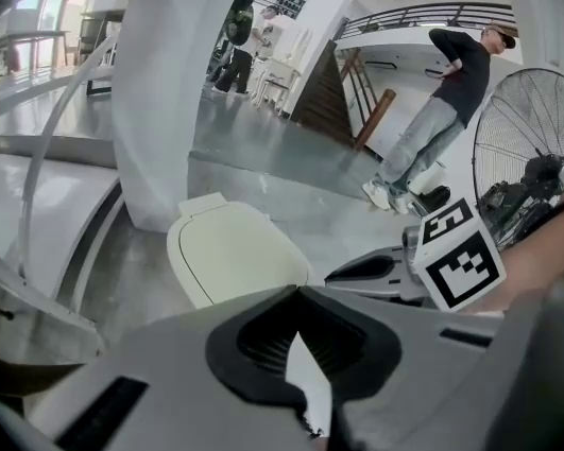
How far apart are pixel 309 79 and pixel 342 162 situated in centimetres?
151.7

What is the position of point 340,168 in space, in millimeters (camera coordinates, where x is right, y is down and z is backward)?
(530, -520, -1325)

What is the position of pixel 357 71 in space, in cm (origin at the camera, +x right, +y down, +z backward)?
(189.0, -396.3, -271.8)

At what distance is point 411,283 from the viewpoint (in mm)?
129

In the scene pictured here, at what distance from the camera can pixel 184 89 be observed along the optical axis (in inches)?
12.08

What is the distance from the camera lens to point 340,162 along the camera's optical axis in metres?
1.459

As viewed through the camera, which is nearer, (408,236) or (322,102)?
(408,236)

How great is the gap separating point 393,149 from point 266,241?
115.7 centimetres

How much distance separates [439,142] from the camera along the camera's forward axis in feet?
2.312

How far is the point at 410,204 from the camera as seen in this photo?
4.879 feet

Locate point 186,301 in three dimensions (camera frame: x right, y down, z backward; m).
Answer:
(-0.350, 0.284, -0.523)

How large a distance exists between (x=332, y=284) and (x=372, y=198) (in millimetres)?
1080

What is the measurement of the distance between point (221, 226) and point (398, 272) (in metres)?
0.302

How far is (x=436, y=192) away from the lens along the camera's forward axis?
2150 millimetres

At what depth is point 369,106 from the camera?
2.497 m

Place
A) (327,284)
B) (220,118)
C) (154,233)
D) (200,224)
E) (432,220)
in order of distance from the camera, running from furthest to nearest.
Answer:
(220,118) > (154,233) > (200,224) > (327,284) > (432,220)

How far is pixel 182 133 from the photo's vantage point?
437 mm

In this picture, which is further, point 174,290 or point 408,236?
point 174,290

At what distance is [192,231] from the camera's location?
279mm

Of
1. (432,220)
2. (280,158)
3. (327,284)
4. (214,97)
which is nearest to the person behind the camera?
(432,220)

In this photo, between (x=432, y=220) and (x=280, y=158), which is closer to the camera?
(x=432, y=220)

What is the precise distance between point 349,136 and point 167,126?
3.407 meters

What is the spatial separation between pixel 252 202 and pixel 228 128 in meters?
0.590
